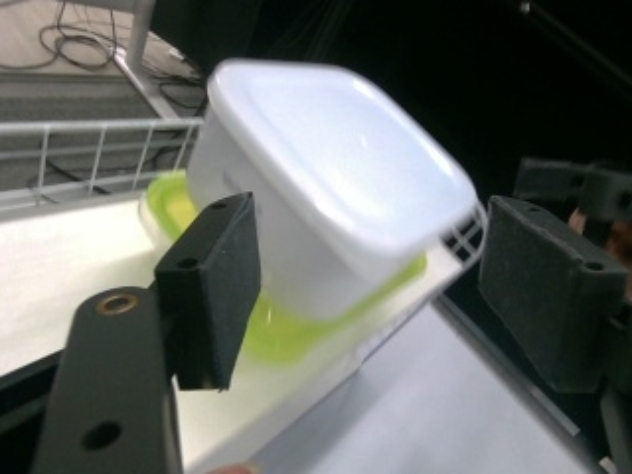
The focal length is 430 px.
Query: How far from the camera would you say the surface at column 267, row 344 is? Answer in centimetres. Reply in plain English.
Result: The surface at column 267, row 344 lies at roughly 18.4cm from the camera.
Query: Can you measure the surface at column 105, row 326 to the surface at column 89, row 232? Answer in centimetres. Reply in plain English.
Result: In the real scene, the surface at column 105, row 326 and the surface at column 89, row 232 are separated by 19.2cm, point to point.
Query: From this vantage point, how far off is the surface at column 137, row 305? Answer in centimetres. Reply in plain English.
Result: The surface at column 137, row 305 has a depth from the camera of 7.6cm.
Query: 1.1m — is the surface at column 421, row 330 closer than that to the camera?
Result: yes
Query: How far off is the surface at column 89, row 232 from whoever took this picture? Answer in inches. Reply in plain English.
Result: The depth of the surface at column 89, row 232 is 9.5in.
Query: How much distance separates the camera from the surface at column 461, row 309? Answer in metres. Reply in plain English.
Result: From the lens, the surface at column 461, row 309 is about 0.699m away.
